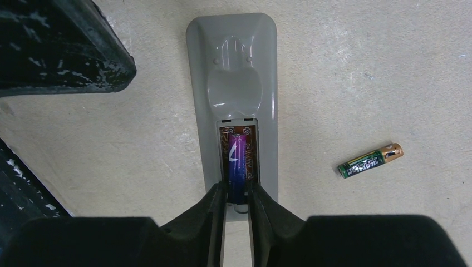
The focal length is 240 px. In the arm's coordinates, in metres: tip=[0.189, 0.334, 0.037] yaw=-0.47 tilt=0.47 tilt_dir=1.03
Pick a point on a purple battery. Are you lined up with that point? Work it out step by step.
Purple battery: at (236, 158)
Going straight down, the gripper lands at: (237, 179)
Error right in the image ≈ -0.001 m
Error up in the image ≈ 0.017 m
Image right, in the arm's axes = (cos(yaw), sin(yaw)) = (cos(-0.47), sin(-0.47)) = (0.892, -0.453)
Image up, in the arm's axes = (-sin(yaw), cos(yaw)) = (0.453, 0.892)
Move = error right × image right + error up × image up = -0.001 × (0.892, -0.453) + 0.017 × (0.453, 0.892) = (0.007, 0.016) m
Target = tip + move = (0.189, 0.334) + (0.007, 0.016) = (0.196, 0.350) m
Distance to move = √(0.007² + 0.016²) = 0.017 m
Lined up (within 0.02 m)? 0.017 < 0.02, so yes
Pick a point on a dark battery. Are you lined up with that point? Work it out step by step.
Dark battery: at (386, 154)
Going straight down, the gripper lands at: (237, 179)
Error right in the image ≈ 0.102 m
Error up in the image ≈ 0.009 m
Image right, in the arm's axes = (cos(yaw), sin(yaw)) = (cos(-0.47), sin(-0.47)) = (0.892, -0.453)
Image up, in the arm's axes = (-sin(yaw), cos(yaw)) = (0.453, 0.892)
Move = error right × image right + error up × image up = 0.102 × (0.892, -0.453) + 0.009 × (0.453, 0.892) = (0.095, -0.038) m
Target = tip + move = (0.189, 0.334) + (0.095, -0.038) = (0.284, 0.296) m
Distance to move = √(0.095² + (-0.038)²) = 0.102 m
Lined up (within 0.02 m)? 0.102 ≥ 0.02, so no
